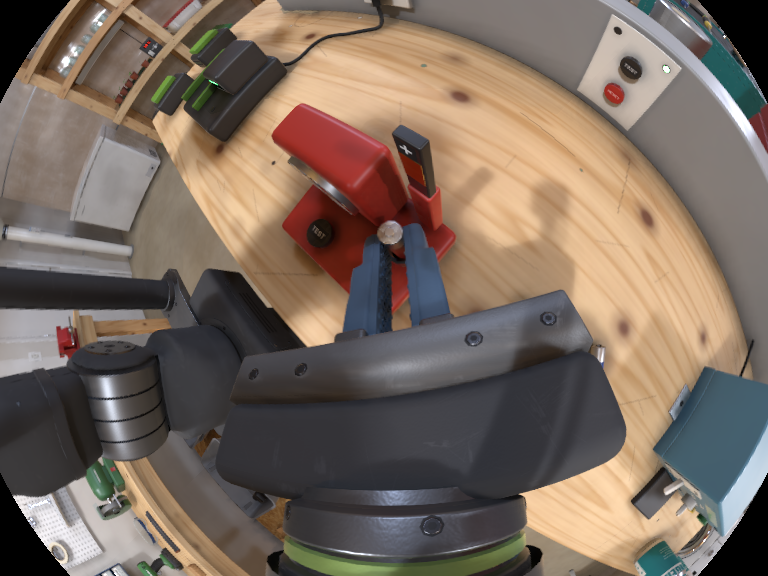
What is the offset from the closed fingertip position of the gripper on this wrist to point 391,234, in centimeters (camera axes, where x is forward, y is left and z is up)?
(-1.9, 0.4, 0.1)

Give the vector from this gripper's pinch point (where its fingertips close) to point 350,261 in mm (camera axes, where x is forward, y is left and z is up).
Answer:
(46, 34, -6)

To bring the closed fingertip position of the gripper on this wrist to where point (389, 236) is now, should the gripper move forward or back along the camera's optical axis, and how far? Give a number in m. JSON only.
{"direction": "back", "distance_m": 0.018}

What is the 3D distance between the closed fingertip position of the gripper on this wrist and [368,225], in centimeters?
5.3

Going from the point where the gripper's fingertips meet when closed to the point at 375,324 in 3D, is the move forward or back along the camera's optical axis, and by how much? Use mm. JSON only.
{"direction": "back", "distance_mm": 57}

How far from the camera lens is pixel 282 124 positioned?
0.441 ft

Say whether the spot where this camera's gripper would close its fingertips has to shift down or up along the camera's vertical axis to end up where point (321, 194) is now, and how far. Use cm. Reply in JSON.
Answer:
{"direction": "up", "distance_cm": 5.4}

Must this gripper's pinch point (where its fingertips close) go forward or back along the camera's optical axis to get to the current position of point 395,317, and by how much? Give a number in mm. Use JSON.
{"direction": "forward", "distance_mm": 57}

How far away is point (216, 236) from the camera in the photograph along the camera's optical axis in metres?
1.42

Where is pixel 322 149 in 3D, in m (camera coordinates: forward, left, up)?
(0.125, 0.034, 0.077)

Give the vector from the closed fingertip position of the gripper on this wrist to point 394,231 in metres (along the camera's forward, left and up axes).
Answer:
(-0.017, 0.002, 0.003)

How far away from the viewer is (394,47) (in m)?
0.22

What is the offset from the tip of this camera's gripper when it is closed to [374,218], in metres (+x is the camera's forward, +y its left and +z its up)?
(0.014, 0.014, 0.019)

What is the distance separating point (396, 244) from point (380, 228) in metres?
0.01

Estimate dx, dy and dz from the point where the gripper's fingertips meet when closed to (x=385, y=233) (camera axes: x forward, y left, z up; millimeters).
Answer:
(-18, 7, 2)

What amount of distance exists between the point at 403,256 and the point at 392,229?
0.134ft

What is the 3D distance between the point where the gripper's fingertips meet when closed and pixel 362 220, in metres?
0.06

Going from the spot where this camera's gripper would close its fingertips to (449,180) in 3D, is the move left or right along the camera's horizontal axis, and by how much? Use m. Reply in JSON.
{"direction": "right", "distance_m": 0.048}

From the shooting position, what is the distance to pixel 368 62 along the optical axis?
0.23m
